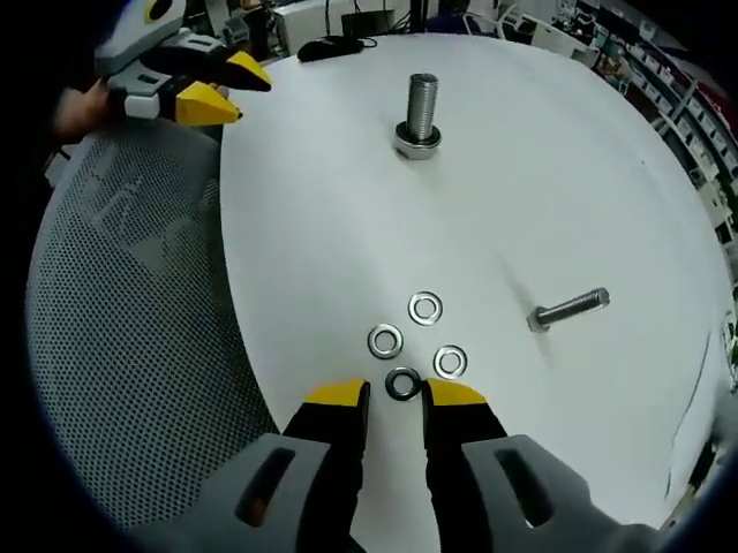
Operator: In the actual world, the slimmer bolt near [567, 309] is how far from the thick threaded stud near [419, 114], in millimetres? A rough figure will do. Digits only.
Robot: 154
Operator: How far back from the lens is the point at [498, 312], in millimetres? A rough figure will do. Digits only.
Robot: 136
Operator: How far is the slimmer bolt near [567, 309] from me, looking through this camera, in millimetres? A rough figure will do. Digits only.
Robot: 99
Operator: Need to know if the thick threaded stud near [419, 114] is further from the camera than the round white table near [577, 173]. (yes/no)
Robot: No.
Operator: Find the real distance, not the image one, between the point at [213, 145] and the round white table near [577, 173]. Use millimetres. A rough figure will do. Digits only.
Robot: 406
Operator: Please tell me the depth of the point at [218, 219] as seen from the camera. Use millimetres. A rough figure will do. Digits only.
Robot: 172
Operator: What's the straight distance from the point at [218, 219] over to the point at [375, 325], in millimetres? A rough figure will do. Digits only.
Robot: 164
Operator: what depth is the point at [375, 325] at
Use millimetres. A rough figure will do. Digits only.
Robot: 135
